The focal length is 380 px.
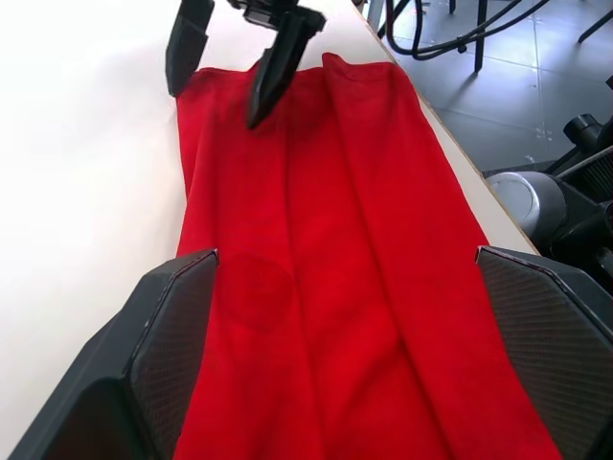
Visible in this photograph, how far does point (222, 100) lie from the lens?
0.28 m

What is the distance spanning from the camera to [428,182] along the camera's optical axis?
244 millimetres

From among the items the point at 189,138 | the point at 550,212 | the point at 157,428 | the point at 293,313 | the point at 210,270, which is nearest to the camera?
the point at 157,428

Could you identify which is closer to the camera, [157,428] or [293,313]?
[157,428]

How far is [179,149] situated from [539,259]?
230mm

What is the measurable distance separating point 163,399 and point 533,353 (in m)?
0.07

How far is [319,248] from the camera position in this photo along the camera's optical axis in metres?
0.22

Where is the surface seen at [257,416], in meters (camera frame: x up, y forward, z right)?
(-0.078, 0.156, -0.021)

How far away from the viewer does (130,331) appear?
6.2cm

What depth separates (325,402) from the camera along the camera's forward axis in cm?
16.2

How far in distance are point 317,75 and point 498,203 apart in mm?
173

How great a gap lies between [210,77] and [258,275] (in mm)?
184

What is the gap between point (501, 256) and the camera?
0.09m

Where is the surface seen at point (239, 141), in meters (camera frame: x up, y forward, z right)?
(0.061, 0.262, -0.047)

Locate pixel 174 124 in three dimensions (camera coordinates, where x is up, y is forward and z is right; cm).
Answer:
(7.6, 27.1, -9.5)

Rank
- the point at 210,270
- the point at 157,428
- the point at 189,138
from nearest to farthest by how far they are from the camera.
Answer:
the point at 157,428 < the point at 210,270 < the point at 189,138

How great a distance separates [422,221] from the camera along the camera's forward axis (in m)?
0.23

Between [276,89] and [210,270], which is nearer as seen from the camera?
[210,270]

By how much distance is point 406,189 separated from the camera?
240 mm

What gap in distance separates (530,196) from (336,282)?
29.2 cm

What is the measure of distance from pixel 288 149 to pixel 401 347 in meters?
0.15

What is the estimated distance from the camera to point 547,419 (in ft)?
0.24

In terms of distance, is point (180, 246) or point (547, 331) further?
point (180, 246)
